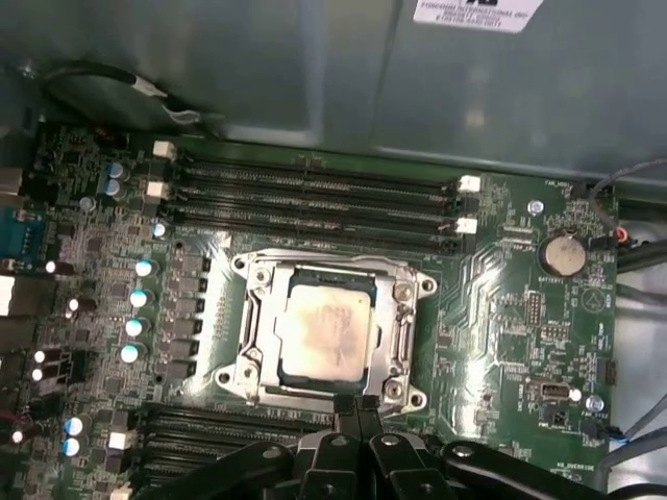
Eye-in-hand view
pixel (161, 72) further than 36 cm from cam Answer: No.
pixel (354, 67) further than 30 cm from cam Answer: No.
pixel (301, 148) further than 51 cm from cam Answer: No.
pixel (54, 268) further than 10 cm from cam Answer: Yes.
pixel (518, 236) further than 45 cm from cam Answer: No.
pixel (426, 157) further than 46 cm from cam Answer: No.
